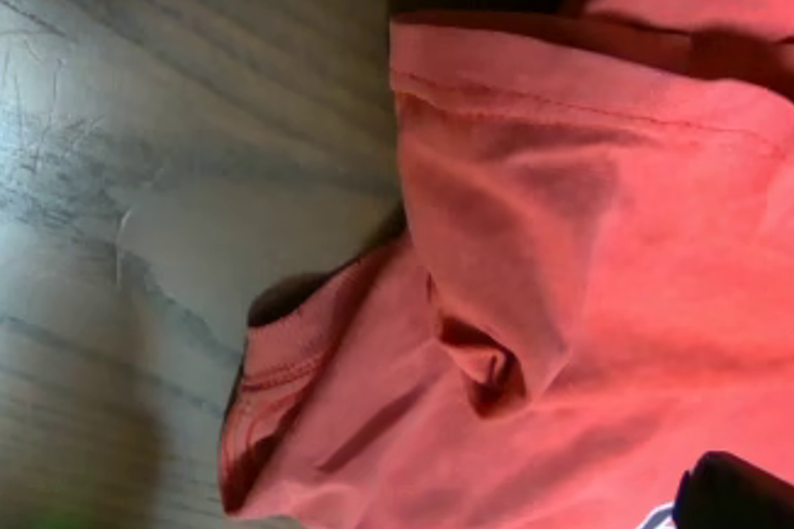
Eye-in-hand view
Q1. Check: the red fabric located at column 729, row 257 lies to the left of the end effector? Reply YES or NO.
A1. NO.

Q2. Robot self-check: advance 17 cm in gripper direction; still short of the red fabric? Reply YES or NO.
A2. NO.

